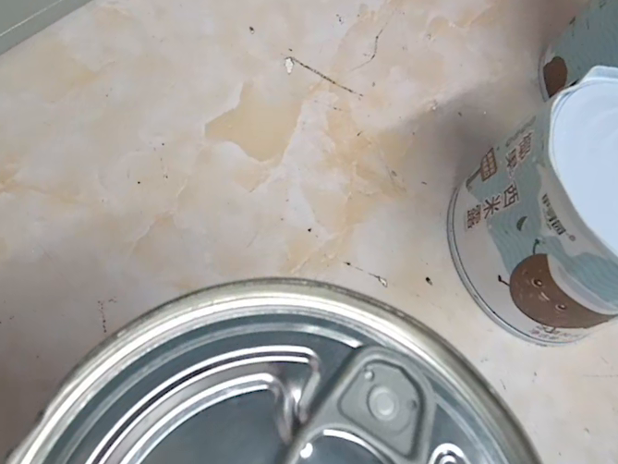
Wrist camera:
The spot at (221, 393) has a depth from the camera of 85 mm.
The z-distance from the camera to the spot at (284, 133) is 241 mm.
The estimated depth of the spot at (250, 79) from the camera is 246 mm.
Measured from the camera, the spot at (117, 254) is 204 mm away.
